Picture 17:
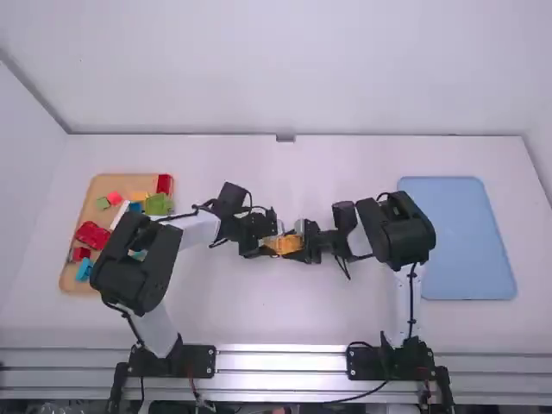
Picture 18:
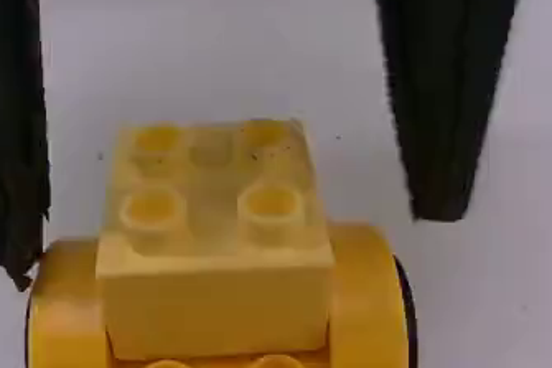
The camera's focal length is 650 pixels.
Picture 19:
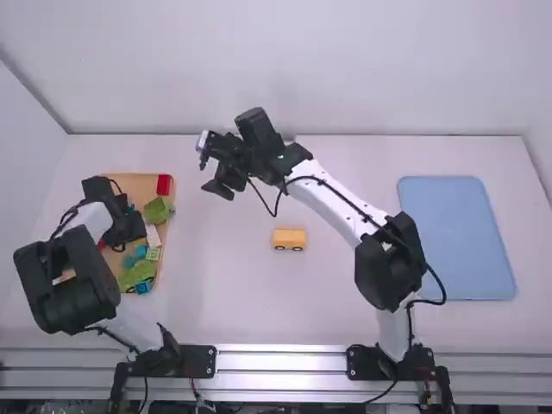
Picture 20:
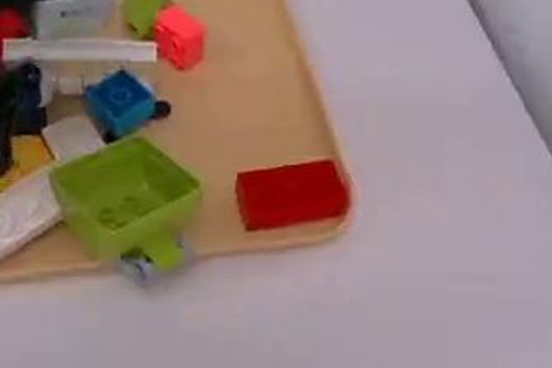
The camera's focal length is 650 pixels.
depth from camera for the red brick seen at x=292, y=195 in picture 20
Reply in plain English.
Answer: Close to 39.8 centimetres.
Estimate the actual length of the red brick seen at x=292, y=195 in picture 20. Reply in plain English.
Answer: It measures roughly 7.0 centimetres.
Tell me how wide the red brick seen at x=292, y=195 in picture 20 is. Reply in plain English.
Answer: Close to 3.6 centimetres.
